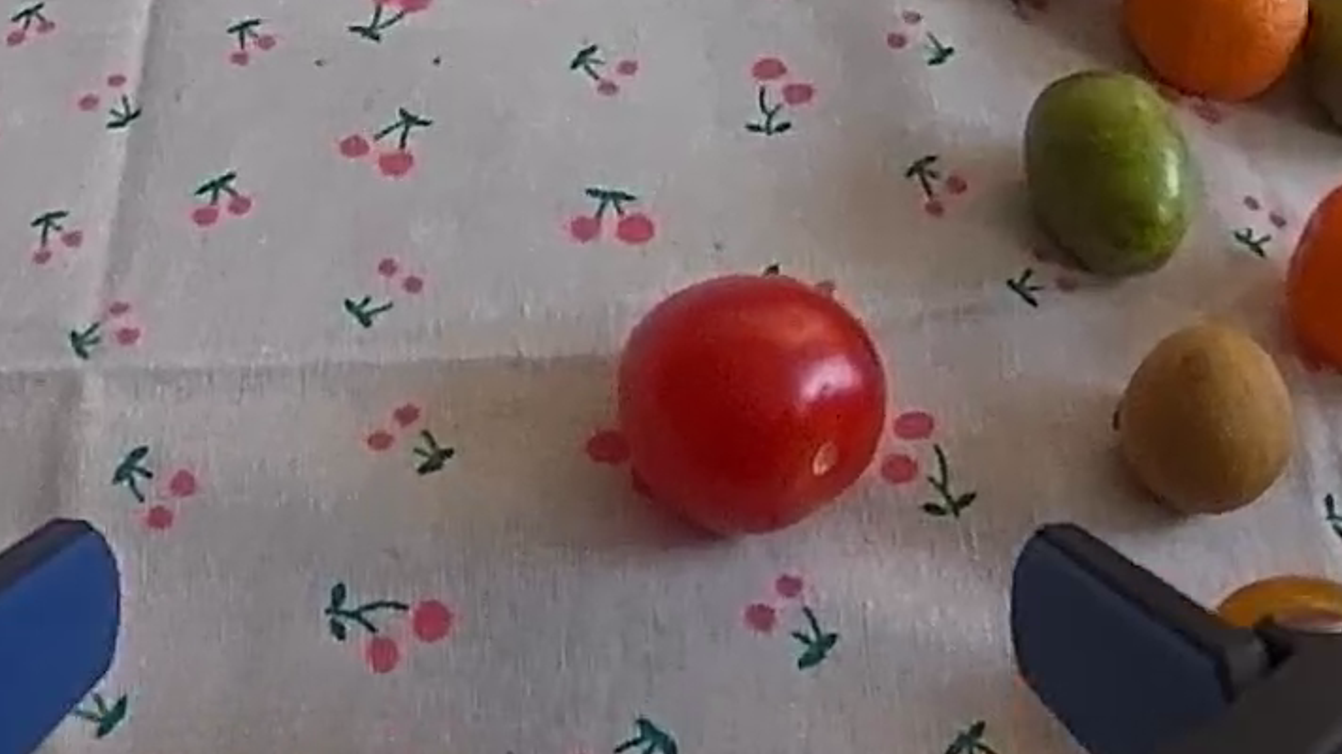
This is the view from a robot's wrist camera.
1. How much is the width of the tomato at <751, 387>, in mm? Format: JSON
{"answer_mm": 37}
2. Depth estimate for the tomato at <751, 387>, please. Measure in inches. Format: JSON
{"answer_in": 7.3}
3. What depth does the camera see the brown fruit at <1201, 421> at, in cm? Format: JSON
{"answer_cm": 18.6}
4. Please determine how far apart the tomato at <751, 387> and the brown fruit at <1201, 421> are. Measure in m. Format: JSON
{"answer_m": 0.067}
